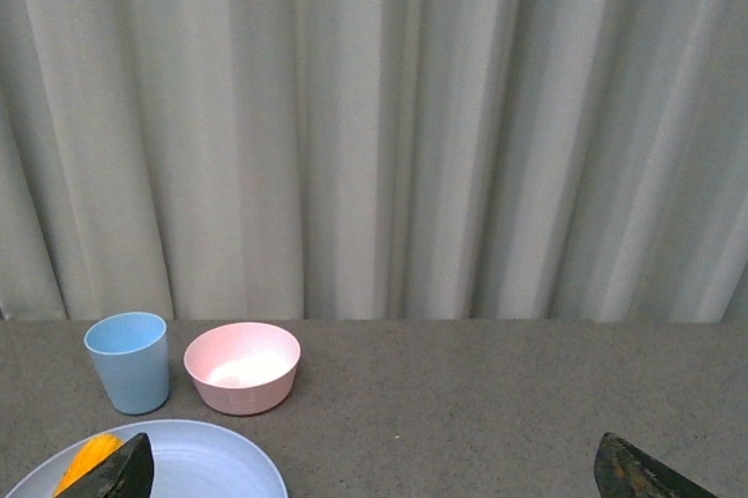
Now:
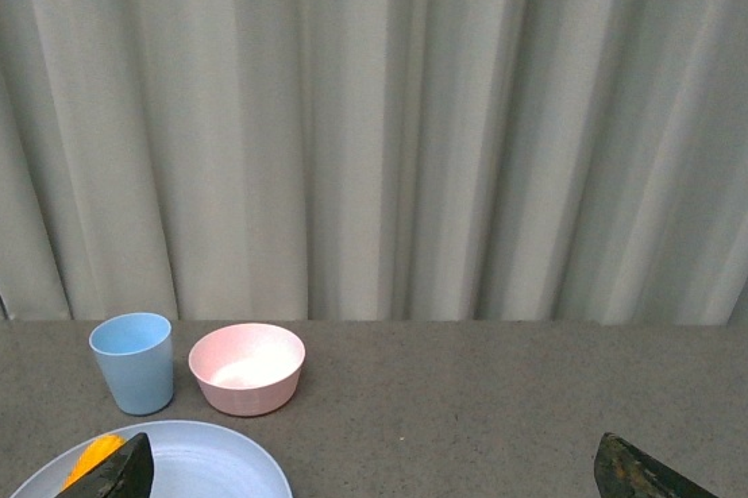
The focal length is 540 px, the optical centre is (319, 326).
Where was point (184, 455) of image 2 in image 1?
[179, 454]
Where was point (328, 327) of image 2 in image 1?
[324, 326]
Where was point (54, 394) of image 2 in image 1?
[49, 394]
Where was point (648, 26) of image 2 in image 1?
[641, 25]
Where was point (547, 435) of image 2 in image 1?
[542, 432]
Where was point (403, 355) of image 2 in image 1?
[398, 354]
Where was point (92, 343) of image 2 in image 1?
[87, 343]
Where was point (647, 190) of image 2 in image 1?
[641, 189]
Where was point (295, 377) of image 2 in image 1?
[290, 375]
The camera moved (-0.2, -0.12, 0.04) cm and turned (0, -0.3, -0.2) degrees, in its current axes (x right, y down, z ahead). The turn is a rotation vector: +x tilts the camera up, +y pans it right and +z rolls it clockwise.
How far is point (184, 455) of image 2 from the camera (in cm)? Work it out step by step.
Match in image 1: (179, 454)
Lens distortion: small
Without the rotation = (179, 454) rotated by (0, 0.3, 0.2) degrees = (182, 453)
Disparity in x = 182 - 184 = -2 px, too small to triangulate
Depth by eye ≈ 48.3 cm
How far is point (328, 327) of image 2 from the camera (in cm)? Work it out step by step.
Match in image 1: (324, 326)
Lens distortion: small
Without the rotation = (324, 326) rotated by (0, 0.3, 0.2) degrees = (327, 326)
Disparity in x = 327 - 328 = -1 px, too small to triangulate
Depth by eye ≈ 69.9 cm
